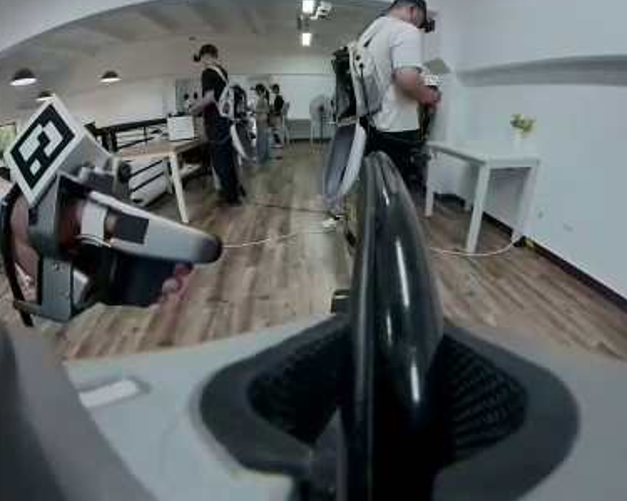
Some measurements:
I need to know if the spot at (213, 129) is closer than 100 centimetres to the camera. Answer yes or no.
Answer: No.
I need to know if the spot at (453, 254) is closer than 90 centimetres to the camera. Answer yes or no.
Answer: No.
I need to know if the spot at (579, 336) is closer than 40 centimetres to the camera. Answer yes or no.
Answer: No.
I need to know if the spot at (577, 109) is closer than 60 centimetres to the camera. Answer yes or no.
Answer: No.
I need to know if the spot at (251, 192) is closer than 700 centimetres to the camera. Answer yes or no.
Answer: Yes.
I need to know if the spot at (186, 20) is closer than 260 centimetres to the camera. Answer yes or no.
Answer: No.
